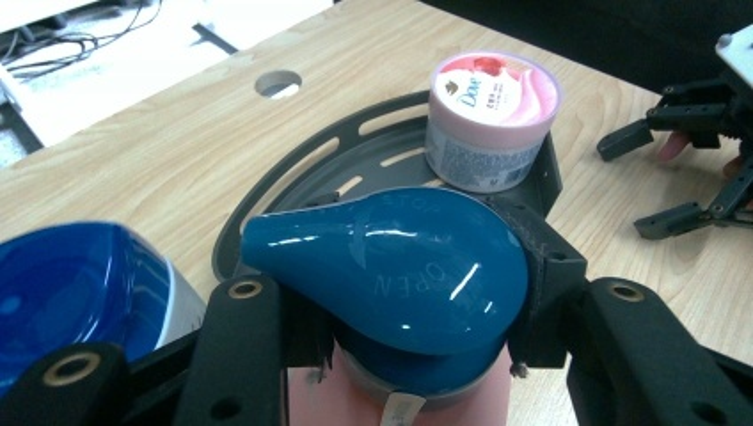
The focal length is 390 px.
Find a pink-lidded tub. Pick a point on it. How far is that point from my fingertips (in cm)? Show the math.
Where the fingertips would meet: pixel (409, 239), depth ≈ 11.4 cm
Pink-lidded tub: pixel (494, 94), depth ≈ 27.8 cm
Ahead = object depth - fingertip depth = 27.8 - 11.4 = 16.4 cm
Right of the fingertips ≈ 7.6 cm
Down from the fingertips ≈ -9.3 cm
Total distance = √(ahead² + right² + down²) = √(16.4² + 7.6² + (-9.3)²) = 20.3 cm
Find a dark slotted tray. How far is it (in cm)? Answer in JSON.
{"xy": [372, 162], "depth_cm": 33.5}
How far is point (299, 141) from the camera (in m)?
0.354
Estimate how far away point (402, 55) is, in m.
0.442
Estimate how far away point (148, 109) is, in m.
0.383
